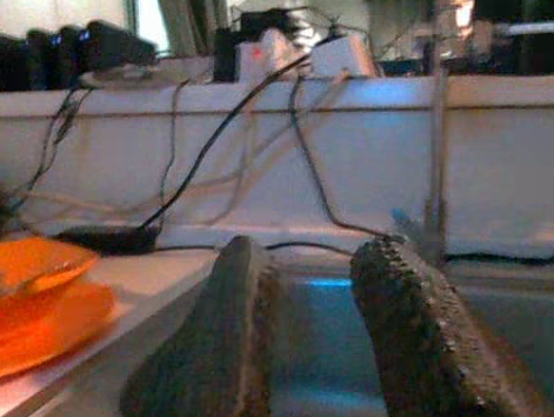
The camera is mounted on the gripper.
- Pixel (x=239, y=124) — depth?
- Approximately 64.3 cm
- Looking at this photo, what's the depth of pixel (x=491, y=273)?
- Approximately 55.0 cm
- What distance separates pixel (x=448, y=295) from the camera?
- Approximately 7.3 cm
